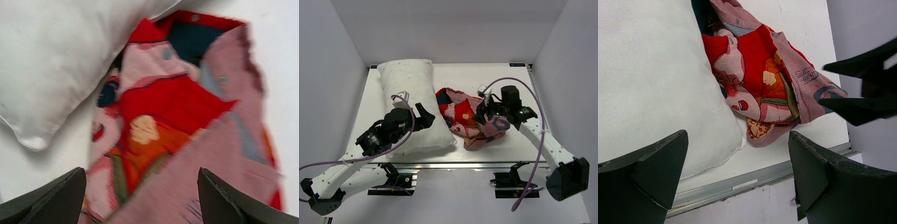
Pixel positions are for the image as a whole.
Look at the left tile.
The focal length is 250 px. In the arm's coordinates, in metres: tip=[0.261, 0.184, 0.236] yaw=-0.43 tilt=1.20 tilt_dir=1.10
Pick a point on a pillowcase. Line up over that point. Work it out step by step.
Pillowcase: pixel (183, 155)
Going straight down, the gripper lands at: (135, 194)
Gap right in the image ≈ 0.052 m
Gap up in the image ≈ 0.043 m
Image right, in the arm's axes = (cos(yaw), sin(yaw)) = (cos(-0.43), sin(-0.43)) = (0.909, -0.417)
Image up, in the arm's axes = (-sin(yaw), cos(yaw)) = (0.417, 0.909)
Move = gap right × image right + gap up × image up = 0.052 × (0.909, -0.417) + 0.043 × (0.417, 0.909) = (0.065, 0.017) m
Goal = tip + move = (0.261, 0.184) + (0.065, 0.017) = (0.326, 0.201) m
Length of the move = √(0.065² + 0.017²) = 0.067 m
Already lined up (within 0.02 m)? 0.067 ≥ 0.02, so no
